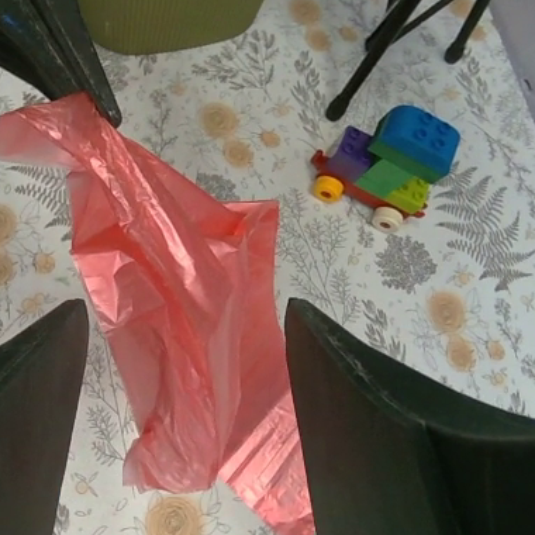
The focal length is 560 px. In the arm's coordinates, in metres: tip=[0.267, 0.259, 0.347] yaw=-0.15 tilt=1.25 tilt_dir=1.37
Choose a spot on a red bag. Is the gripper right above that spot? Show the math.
Red bag: pixel (176, 263)
Where the gripper would land: (163, 346)
Error right in the image ≈ 0.001 m
Error up in the image ≈ 0.022 m
Image right, in the arm's axes = (cos(yaw), sin(yaw)) = (cos(-0.15), sin(-0.15)) = (0.989, -0.149)
Image up, in the arm's axes = (-sin(yaw), cos(yaw)) = (0.149, 0.989)
Move = error right · image right + error up · image up = 0.001 · (0.989, -0.149) + 0.022 · (0.149, 0.989) = (0.004, 0.022) m
New position = tip + move = (0.267, 0.259) + (0.004, 0.022) = (0.271, 0.281) m
Length of the move = √(0.004² + 0.022²) = 0.022 m
Lined up (within 0.02 m)? 0.022 ≥ 0.02, so no
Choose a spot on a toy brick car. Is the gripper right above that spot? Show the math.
Toy brick car: pixel (385, 171)
Where the gripper would land: (163, 346)
Error right in the image ≈ 0.214 m
Error up in the image ≈ 0.198 m
Image right, in the arm's axes = (cos(yaw), sin(yaw)) = (cos(-0.15), sin(-0.15)) = (0.989, -0.149)
Image up, in the arm's axes = (-sin(yaw), cos(yaw)) = (0.149, 0.989)
Move = error right · image right + error up · image up = 0.214 · (0.989, -0.149) + 0.198 · (0.149, 0.989) = (0.241, 0.164) m
New position = tip + move = (0.267, 0.259) + (0.241, 0.164) = (0.508, 0.423) m
Length of the move = √(0.241² + 0.164²) = 0.292 m
Lined up (within 0.02 m)? 0.292 ≥ 0.02, so no
